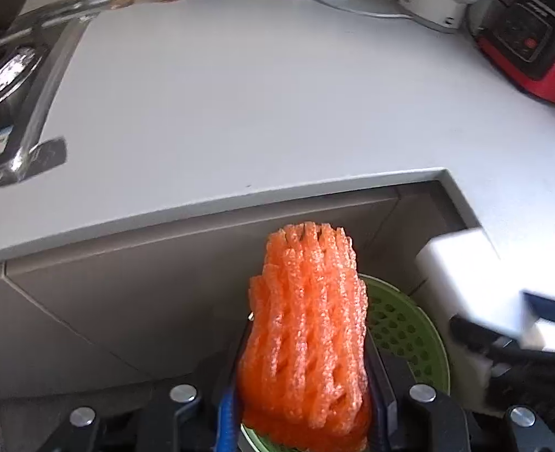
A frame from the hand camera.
Prompt: Which is closer: pixel (x=73, y=3), pixel (x=55, y=316)? Reply in plain English.
Response: That would be pixel (x=55, y=316).

Prompt: The spot near (x=411, y=339) closer than 320 mm to the lens?
Response: no

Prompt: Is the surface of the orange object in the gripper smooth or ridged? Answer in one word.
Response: Ridged

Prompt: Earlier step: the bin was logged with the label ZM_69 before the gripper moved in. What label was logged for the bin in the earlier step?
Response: Label ZM_69

Prompt: What's the depth of the red blender near (x=538, y=39) in this frame in mm? Reply in plain English.
Response: Close to 421 mm.

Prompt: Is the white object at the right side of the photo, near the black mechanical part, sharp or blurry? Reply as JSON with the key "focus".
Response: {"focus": "blurry"}

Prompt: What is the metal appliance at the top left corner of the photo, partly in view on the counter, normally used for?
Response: It looks like a stove, which is normally used for cooking food.

